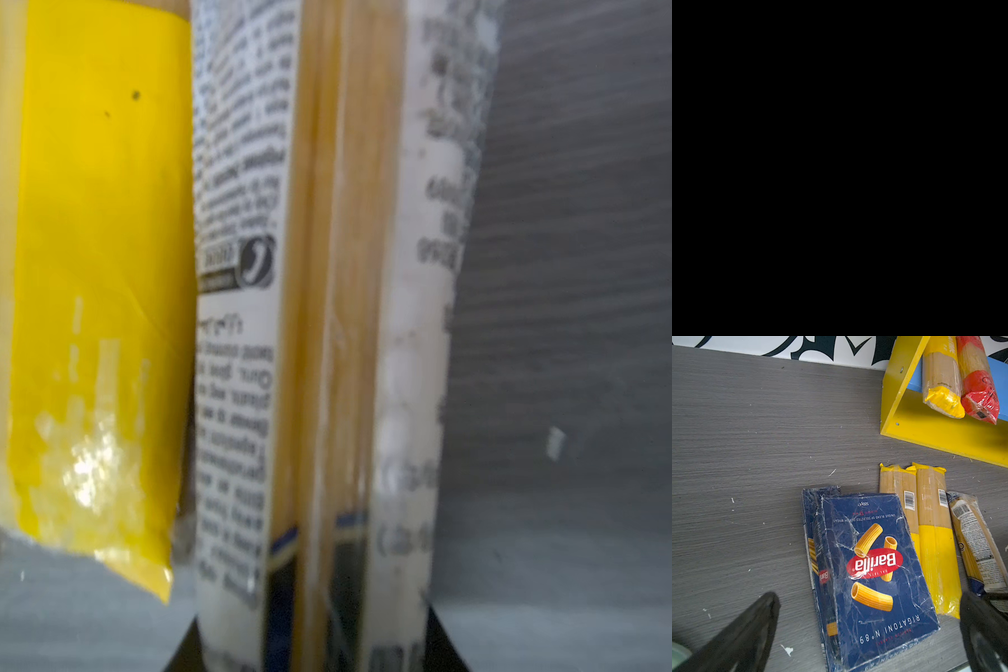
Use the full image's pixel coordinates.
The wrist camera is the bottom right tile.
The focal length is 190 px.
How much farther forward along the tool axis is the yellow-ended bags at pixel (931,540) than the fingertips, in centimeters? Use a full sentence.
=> Along the gripper's pointing direction, the yellow-ended bags at pixel (931,540) lie ahead of the fingertips by 24.2 cm.
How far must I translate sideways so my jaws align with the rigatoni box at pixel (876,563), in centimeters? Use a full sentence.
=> To be in line with the rigatoni box at pixel (876,563), the fingertips should slide 1.6 cm right.
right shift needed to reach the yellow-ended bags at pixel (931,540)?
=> yes
